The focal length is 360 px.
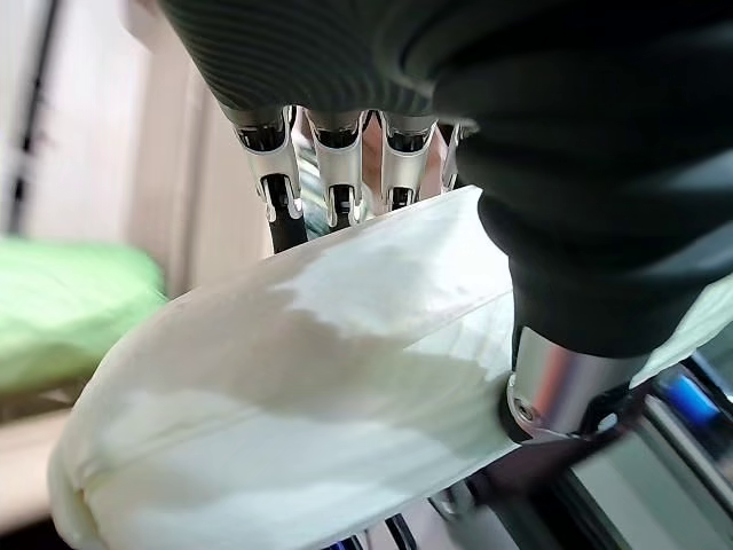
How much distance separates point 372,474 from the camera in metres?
0.097

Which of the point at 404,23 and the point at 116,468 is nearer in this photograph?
the point at 404,23

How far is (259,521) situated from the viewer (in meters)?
0.089

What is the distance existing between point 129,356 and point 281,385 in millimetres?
47

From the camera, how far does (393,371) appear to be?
0.320 ft

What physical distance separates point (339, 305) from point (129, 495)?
0.228 feet

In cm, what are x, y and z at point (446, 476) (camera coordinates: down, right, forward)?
(5.2, 2.1, 10.6)

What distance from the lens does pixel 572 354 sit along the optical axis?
7.2 cm

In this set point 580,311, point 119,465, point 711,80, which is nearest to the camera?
point 711,80

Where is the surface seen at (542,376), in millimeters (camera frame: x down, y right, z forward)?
(18, 38, 81)

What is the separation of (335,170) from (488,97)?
0.351 ft

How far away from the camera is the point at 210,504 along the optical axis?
0.087m

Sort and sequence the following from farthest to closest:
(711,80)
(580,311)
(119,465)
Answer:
(119,465), (580,311), (711,80)

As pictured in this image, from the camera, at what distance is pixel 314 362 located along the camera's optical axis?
96 mm

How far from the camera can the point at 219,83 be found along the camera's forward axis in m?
0.082

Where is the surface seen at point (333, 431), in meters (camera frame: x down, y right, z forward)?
(0.035, -0.011, 0.094)

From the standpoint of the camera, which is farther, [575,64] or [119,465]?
[119,465]

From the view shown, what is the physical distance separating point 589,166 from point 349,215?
13.7 cm

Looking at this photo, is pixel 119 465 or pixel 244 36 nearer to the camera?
pixel 244 36

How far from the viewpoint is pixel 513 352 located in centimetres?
8.7

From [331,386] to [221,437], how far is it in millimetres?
29

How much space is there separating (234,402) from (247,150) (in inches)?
3.30

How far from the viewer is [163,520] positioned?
3.42 inches
